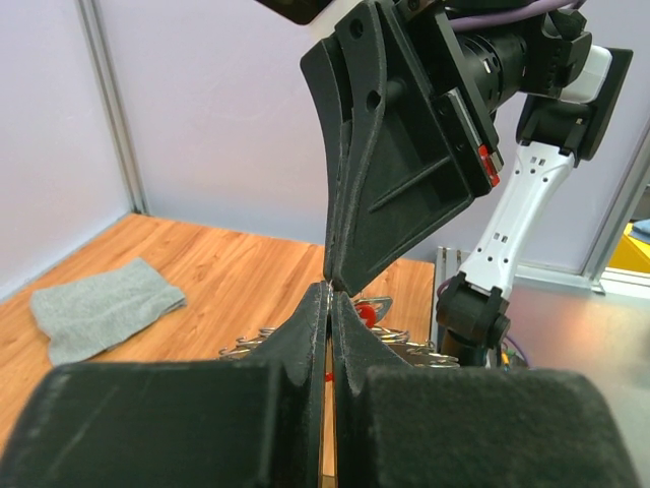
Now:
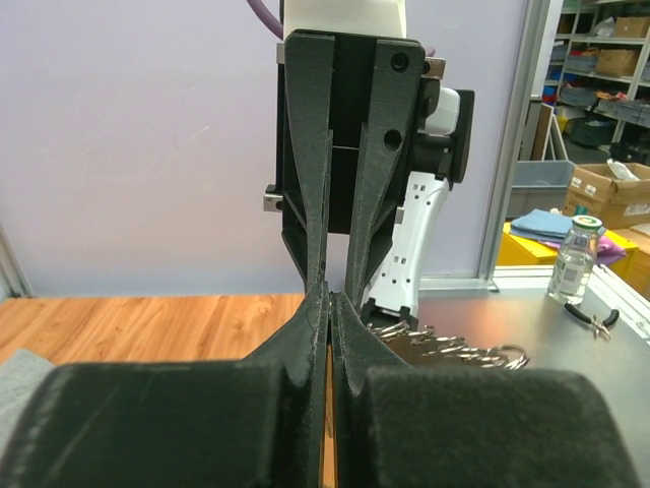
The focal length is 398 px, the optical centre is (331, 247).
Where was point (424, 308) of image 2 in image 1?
[516, 296]
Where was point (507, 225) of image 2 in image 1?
[629, 225]
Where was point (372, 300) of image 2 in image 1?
[462, 274]
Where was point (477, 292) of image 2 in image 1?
[579, 290]
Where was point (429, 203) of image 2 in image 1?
[546, 180]
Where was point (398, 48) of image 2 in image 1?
moved
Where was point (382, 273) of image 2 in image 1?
[478, 248]
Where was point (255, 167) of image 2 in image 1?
hidden
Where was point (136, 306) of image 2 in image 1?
[234, 239]
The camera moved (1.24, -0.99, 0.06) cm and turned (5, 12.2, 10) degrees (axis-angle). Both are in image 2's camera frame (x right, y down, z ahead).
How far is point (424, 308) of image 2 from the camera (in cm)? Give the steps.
Same point in image 1: (516, 296)
Lens distortion: small
Corrected for the turn = (516, 296) rotated by (-5, -12.2, -10) degrees = (431, 303)
Shift in x = 431 - 424 = 7 px, too small to triangulate
Depth ~ 77.6 cm
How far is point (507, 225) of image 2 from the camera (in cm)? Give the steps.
Same point in image 1: (629, 225)
Lens distortion: small
Corrected for the turn = (629, 225) rotated by (-5, -12.2, -10) degrees = (508, 222)
Shift in y = 222 - 225 = -3 px, too small to triangulate
Depth ~ 133.0 cm
